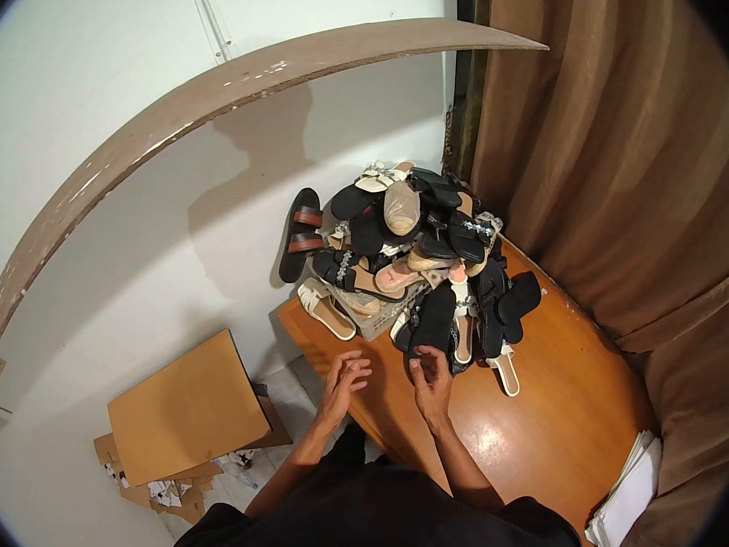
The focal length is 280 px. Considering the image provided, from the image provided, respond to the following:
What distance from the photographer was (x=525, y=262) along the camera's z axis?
2.819 feet

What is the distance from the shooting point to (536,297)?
777 millimetres

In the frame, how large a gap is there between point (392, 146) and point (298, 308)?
0.584 m

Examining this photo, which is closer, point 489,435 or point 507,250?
point 489,435

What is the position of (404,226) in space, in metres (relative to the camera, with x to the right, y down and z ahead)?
(0.090, -0.108, 0.632)

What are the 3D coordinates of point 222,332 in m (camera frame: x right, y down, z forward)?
(-0.497, 0.208, 0.885)

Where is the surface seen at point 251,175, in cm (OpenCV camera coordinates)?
(-26.0, -22.8, 58.4)

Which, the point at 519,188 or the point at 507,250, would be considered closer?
the point at 519,188

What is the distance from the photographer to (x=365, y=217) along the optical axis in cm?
70.7

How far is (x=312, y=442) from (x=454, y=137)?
0.935 m

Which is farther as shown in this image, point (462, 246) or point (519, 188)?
point (519, 188)

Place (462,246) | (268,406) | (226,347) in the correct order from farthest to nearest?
(268,406), (226,347), (462,246)

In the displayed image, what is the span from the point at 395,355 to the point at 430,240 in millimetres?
349

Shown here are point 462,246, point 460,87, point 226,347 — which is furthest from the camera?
point 226,347

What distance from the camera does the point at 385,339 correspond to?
79.4 cm

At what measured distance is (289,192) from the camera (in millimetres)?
716

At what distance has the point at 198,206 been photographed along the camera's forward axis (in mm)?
553

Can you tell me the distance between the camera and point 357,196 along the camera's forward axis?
72.6 centimetres

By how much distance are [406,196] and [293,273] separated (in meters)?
0.369

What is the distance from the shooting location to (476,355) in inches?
28.27

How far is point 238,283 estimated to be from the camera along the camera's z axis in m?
0.820

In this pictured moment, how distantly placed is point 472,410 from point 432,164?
80.9 centimetres

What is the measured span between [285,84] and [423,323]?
66.9 centimetres
